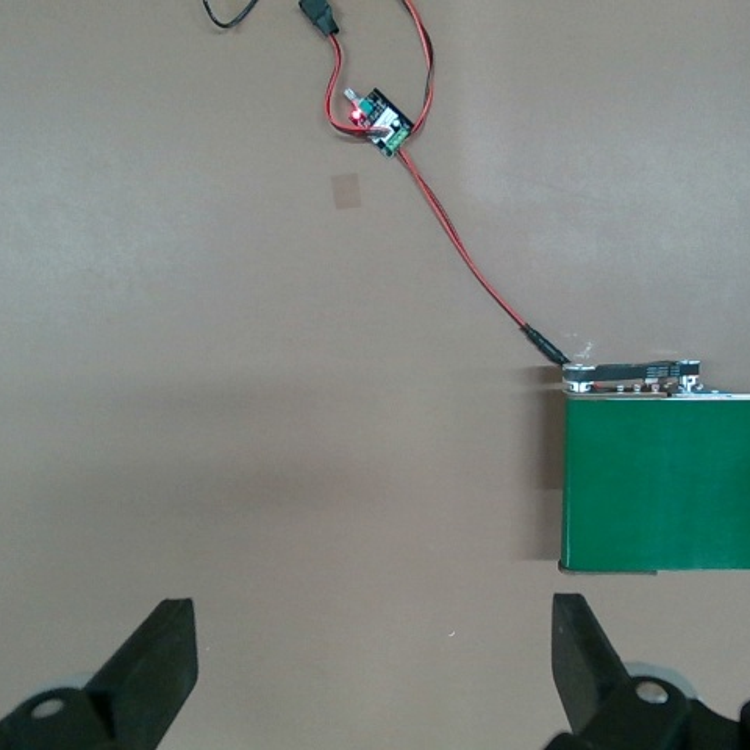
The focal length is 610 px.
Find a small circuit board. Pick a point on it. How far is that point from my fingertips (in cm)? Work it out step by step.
Where the fingertips would meet: at (377, 610), depth ≈ 16.4 cm
Small circuit board: at (374, 113), depth ≈ 51.8 cm
Ahead = object depth - fingertip depth = 51.8 - 16.4 = 35.4 cm
Right of the fingertips ≈ -2.5 cm
Down from the fingertips ≈ -29.3 cm
Total distance = √(ahead² + right² + down²) = √(35.4² + (-2.5)² + (-29.3)²) = 46.0 cm
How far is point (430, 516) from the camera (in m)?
0.584
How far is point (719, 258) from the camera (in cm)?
53.9
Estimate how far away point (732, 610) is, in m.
0.591
